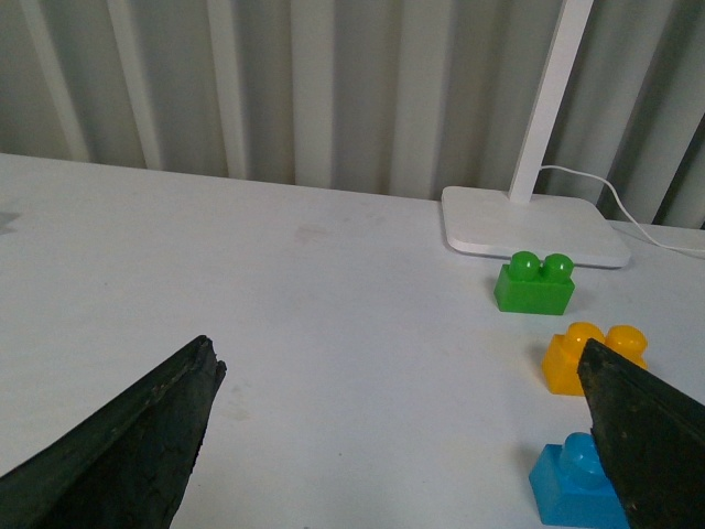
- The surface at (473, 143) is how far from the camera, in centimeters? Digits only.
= 66.1
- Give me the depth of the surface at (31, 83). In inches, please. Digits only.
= 27.0
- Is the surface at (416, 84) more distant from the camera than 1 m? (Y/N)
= N.
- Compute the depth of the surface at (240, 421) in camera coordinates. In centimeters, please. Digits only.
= 31.5
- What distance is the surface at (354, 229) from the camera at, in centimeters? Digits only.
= 56.5
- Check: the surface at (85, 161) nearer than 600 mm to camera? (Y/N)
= N.
